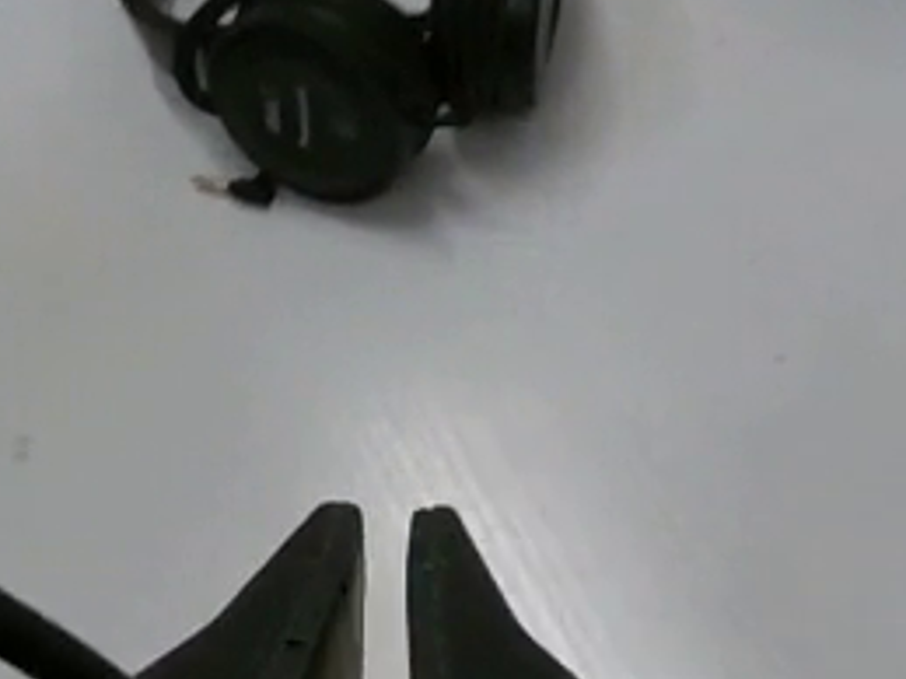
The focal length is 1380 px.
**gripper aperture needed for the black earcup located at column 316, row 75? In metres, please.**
Around 0.06 m across.

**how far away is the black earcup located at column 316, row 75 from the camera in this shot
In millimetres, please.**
Roughly 390 mm from the viewpoint.

